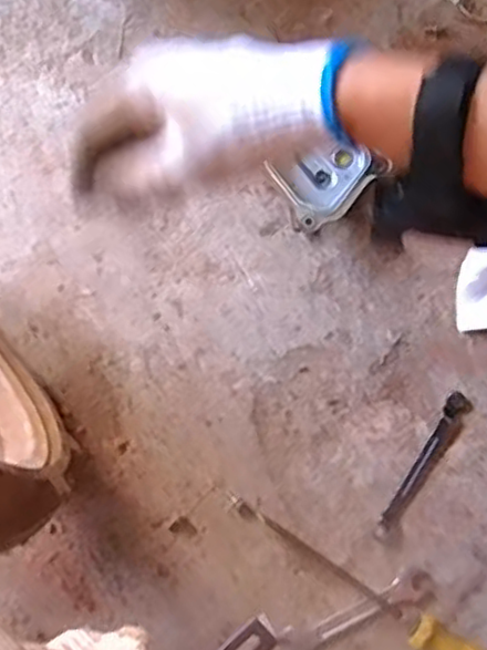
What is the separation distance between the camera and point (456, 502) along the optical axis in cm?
68.7

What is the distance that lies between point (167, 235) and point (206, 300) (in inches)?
3.04

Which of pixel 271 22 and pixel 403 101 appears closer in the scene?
pixel 403 101

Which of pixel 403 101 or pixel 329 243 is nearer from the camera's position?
pixel 403 101

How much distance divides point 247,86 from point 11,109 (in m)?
0.475

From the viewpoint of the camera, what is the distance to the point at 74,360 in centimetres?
72.8

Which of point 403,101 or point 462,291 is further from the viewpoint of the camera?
point 462,291

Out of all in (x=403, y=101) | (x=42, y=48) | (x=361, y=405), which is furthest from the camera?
(x=42, y=48)

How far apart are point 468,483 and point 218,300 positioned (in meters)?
0.289

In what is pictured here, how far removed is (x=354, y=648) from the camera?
0.675m

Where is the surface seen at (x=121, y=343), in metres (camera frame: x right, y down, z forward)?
(-0.115, 0.016, 0.727)

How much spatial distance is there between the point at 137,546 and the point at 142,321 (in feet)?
0.663

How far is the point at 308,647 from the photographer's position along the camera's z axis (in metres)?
0.675

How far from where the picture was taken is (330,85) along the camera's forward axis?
369 millimetres

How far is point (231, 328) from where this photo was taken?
0.725m

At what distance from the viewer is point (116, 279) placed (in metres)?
0.741

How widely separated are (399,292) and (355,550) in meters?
0.243

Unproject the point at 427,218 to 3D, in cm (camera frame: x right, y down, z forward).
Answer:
(9.9, -5.7, 39.2)

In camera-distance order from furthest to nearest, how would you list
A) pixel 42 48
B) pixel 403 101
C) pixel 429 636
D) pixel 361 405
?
pixel 42 48 → pixel 361 405 → pixel 429 636 → pixel 403 101

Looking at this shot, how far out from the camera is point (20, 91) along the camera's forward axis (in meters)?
0.784

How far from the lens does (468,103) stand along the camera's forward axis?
13.74 inches

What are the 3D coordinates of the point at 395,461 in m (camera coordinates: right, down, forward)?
(0.141, 0.125, 0.696)

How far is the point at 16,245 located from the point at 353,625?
0.474m
